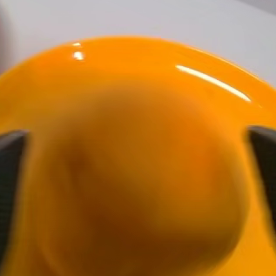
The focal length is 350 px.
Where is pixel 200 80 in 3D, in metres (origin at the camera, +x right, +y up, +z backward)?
(0.037, 0.034, -0.208)

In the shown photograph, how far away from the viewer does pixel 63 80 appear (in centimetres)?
17.2

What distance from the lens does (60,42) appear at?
8.11 inches

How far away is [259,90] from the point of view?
0.210 m

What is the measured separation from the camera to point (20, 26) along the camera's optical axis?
0.664ft

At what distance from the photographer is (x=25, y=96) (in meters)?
0.158

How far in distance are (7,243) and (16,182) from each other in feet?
0.051

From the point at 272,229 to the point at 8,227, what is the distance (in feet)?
0.221

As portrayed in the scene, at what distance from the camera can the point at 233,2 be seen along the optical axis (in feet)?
0.974

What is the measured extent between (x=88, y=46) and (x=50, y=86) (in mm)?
33

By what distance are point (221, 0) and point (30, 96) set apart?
0.207 metres

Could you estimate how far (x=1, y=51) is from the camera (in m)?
0.186

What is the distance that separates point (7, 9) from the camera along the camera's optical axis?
0.208 meters

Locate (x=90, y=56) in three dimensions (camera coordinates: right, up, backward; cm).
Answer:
(-2.6, 4.5, -18.4)

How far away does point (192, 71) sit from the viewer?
0.207 m

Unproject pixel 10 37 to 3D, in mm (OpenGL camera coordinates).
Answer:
(-75, 59, -194)
